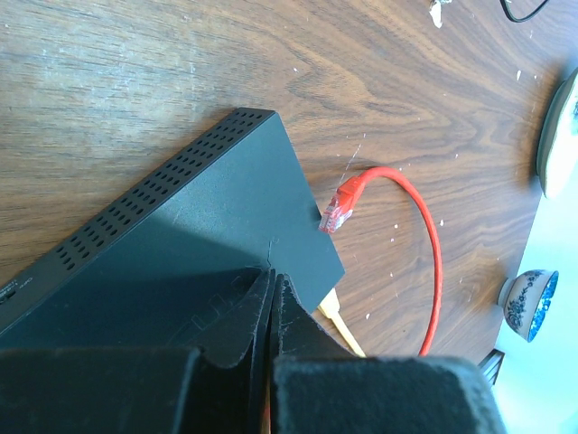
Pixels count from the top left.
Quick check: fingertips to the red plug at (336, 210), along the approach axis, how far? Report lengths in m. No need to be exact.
roughly 0.03 m

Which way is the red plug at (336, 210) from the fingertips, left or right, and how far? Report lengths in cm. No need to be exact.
right by 3 cm

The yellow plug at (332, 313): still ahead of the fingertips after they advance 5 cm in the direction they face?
no

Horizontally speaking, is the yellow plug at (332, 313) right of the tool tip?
yes

